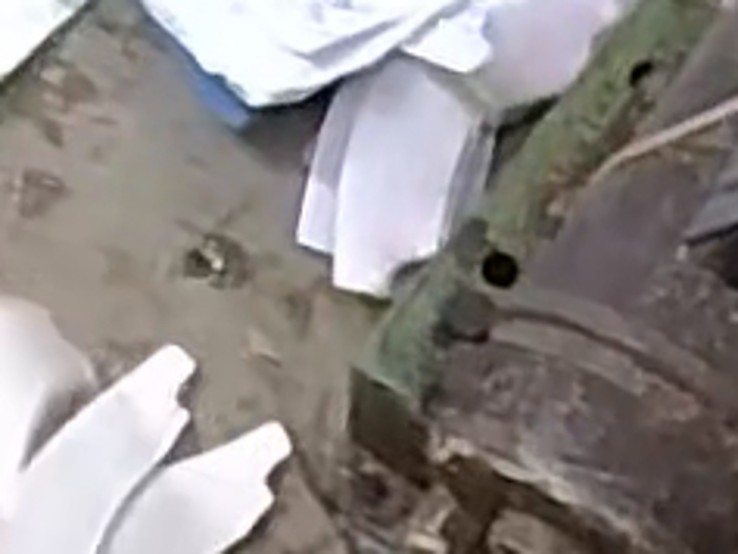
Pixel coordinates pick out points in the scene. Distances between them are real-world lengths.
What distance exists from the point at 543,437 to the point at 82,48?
257 millimetres

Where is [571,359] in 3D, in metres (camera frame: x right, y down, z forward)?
(0.042, 0.017, 0.379)

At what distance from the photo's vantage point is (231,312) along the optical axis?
1.784 ft

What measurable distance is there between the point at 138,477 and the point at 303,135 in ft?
0.384

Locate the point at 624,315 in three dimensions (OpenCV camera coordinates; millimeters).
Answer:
(53, 8, 377)

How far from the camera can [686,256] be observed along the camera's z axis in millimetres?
379

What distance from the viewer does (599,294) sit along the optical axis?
38.6 cm

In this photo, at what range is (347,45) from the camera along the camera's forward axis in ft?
1.741

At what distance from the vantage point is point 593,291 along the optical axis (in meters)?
0.388

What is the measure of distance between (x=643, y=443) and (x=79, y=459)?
21.4 cm

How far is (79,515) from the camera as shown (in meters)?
0.521

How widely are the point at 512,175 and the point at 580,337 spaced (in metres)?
0.117

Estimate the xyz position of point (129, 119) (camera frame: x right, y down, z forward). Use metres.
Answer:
(-0.076, -0.049, 0.567)

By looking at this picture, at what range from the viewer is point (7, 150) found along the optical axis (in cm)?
56.0

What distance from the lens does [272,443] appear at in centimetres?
52.4

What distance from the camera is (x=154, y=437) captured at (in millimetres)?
528
